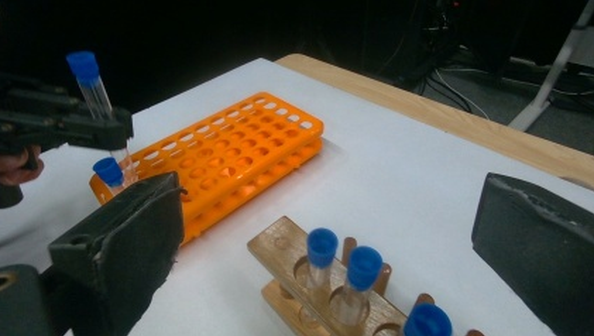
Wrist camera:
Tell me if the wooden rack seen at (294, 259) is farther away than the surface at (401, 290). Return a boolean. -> False
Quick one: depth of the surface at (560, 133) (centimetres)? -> 136.4 cm.
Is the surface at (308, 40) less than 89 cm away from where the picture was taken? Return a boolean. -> False
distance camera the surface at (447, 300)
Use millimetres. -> 254 mm.
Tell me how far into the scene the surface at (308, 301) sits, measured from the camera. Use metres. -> 0.176 m.
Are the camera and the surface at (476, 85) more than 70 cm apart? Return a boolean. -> True
